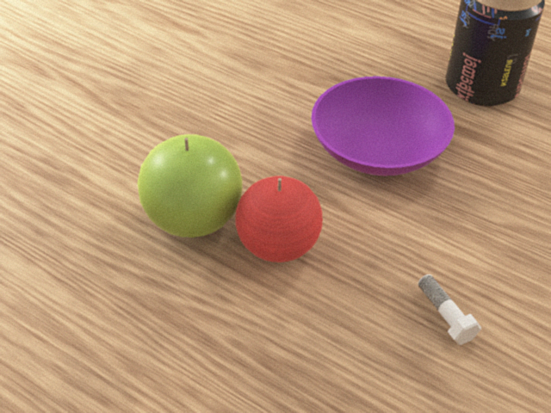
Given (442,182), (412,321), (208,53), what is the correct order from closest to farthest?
(412,321) → (442,182) → (208,53)

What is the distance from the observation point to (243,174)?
0.644m

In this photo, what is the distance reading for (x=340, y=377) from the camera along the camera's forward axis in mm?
515

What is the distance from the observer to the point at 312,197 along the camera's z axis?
1.832 ft

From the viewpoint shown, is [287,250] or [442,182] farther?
[442,182]

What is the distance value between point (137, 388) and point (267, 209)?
0.466ft

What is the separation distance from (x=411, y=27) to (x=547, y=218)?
0.870ft

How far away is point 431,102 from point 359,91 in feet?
0.200

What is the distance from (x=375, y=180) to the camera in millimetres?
641

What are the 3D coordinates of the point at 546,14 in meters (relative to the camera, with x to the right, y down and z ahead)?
(0.269, -0.191, 0.810)

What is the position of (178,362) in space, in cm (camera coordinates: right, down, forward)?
(-6.2, 10.0, 52.1)

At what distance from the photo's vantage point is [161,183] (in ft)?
1.811

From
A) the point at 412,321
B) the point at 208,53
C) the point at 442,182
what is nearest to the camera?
the point at 412,321

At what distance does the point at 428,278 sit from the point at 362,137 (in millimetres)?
161

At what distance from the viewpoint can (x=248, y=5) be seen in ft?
2.675

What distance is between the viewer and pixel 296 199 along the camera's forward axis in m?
0.548

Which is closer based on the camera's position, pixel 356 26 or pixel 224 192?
pixel 224 192

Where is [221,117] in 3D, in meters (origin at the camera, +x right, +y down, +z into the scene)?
(-0.046, -0.076, 0.693)

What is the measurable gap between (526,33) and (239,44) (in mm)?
262

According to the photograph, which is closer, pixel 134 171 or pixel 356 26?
pixel 134 171

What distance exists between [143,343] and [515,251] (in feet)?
0.893

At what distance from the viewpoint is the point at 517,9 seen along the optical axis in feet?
2.080

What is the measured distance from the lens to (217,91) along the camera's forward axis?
717 mm
